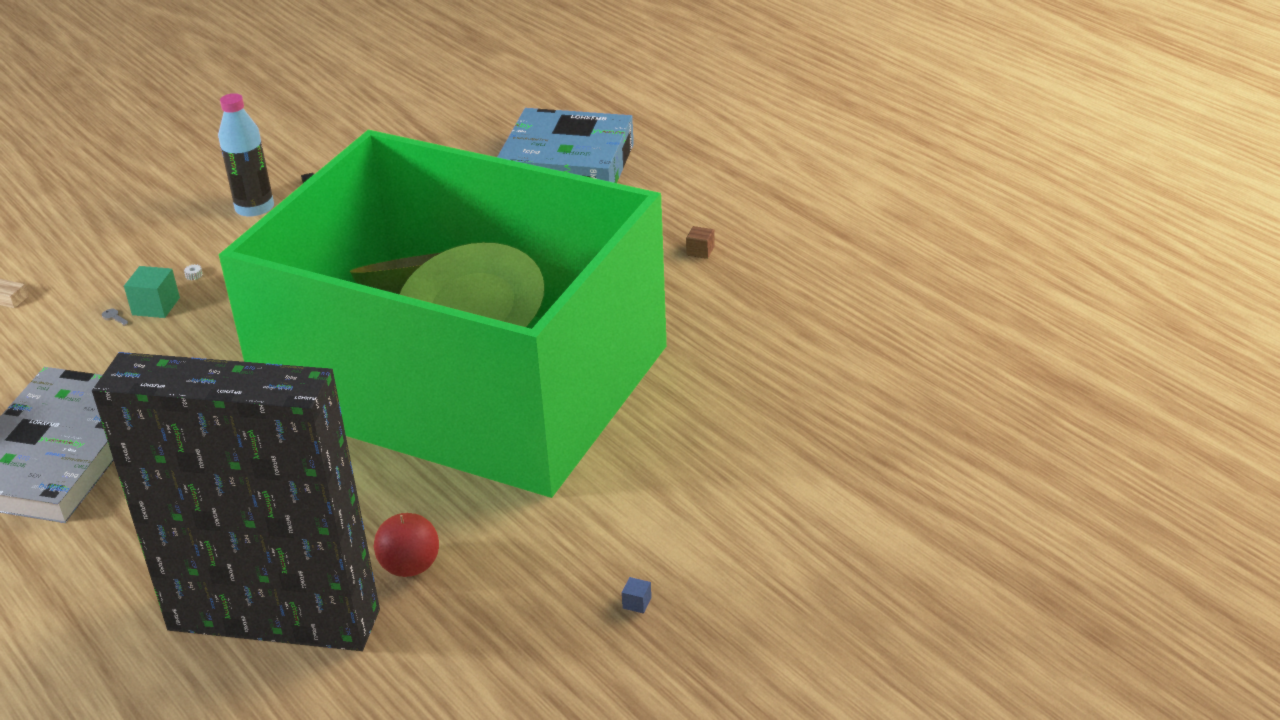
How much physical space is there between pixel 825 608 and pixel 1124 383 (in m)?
0.515

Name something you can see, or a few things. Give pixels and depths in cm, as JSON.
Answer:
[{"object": "block", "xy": [636, 595], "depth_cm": 160.6}, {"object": "bottle", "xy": [244, 159], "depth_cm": 219.6}]

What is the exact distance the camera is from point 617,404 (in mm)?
1870

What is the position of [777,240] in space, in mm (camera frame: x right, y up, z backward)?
(184, 160, -2149)

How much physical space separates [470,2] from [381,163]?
873 millimetres

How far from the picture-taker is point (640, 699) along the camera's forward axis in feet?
5.017

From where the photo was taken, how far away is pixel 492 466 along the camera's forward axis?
1.774m

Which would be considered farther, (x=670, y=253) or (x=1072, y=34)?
(x=1072, y=34)

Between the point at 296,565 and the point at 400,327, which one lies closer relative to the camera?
the point at 296,565

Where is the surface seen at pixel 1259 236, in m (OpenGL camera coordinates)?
(0.815, 0.163, -2.111)

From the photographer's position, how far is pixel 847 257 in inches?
83.08

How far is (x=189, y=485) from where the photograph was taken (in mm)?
1488

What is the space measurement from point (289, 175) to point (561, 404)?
810 millimetres

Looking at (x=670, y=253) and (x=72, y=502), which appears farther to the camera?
(x=670, y=253)

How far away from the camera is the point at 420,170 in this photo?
1.969m

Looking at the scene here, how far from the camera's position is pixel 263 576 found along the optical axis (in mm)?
1548

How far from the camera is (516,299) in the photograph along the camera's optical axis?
1821mm

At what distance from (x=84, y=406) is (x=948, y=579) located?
1007mm
